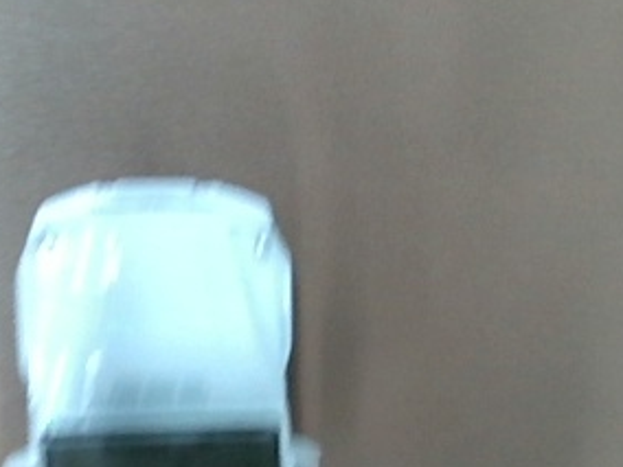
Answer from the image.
In this picture, how far from the camera is the spot at pixel (586, 161)?
18.8 centimetres

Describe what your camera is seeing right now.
A blurry view from above shows the front of what looks like a white toy car with a dark windshield, partly cut off by the bottom edge, on a plain brown surface.

Where along the depth axis is the jeep @ (154, 345), counting from the camera?
15.0 centimetres

What's the depth to the spot at pixel (499, 327)?
18.5 centimetres

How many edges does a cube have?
Twelve edges

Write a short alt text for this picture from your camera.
Blurry white toy car, partly in frame, on a brown surface.

